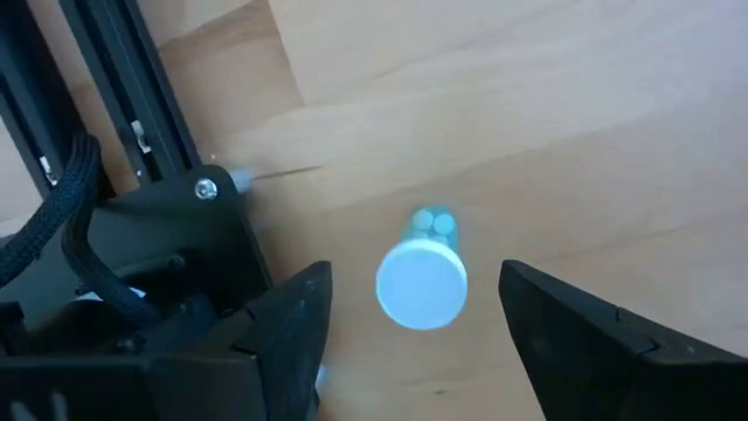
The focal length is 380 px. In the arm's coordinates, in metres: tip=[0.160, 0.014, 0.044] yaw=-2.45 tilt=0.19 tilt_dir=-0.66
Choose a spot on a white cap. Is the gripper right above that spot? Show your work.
White cap: at (422, 281)
Going straight down, the gripper lands at: (412, 280)
Offset right in the image ≈ 0.002 m
Offset up in the image ≈ -0.001 m
Image right, in the arm's axes = (cos(yaw), sin(yaw)) = (cos(-2.45), sin(-2.45)) = (-0.770, -0.638)
Image up, in the arm's axes = (-sin(yaw), cos(yaw)) = (0.638, -0.770)
Move = offset right × image right + offset up × image up = 0.002 × (-0.770, -0.638) + (-0.001) × (0.638, -0.770) = (-0.002, -0.001) m
Target = tip + move = (0.160, 0.014) + (-0.002, -0.001) = (0.158, 0.013) m
Distance to move = √((-0.002)² + (-0.001)²) = 0.002 m
Lined up (within 0.02 m)? 0.002 < 0.02, so yes
